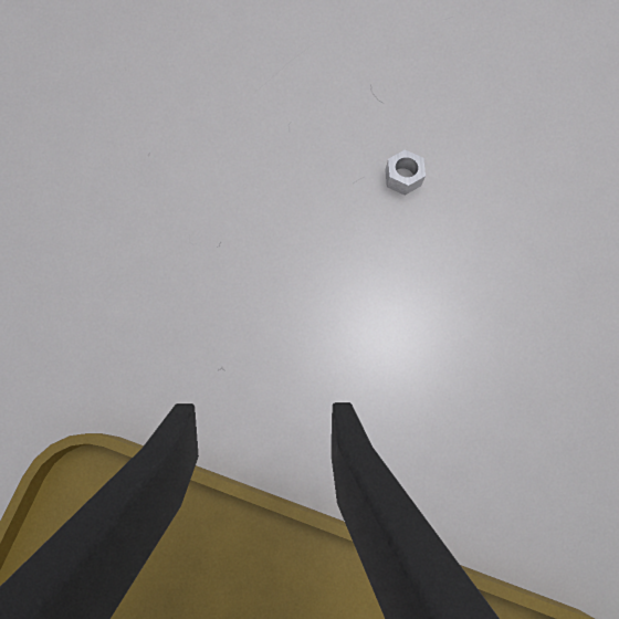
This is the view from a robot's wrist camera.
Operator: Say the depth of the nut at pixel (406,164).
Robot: Maybe 20 cm.
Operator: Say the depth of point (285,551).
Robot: Maybe 16 cm.
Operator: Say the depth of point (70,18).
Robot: Maybe 23 cm.
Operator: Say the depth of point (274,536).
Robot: Maybe 16 cm.
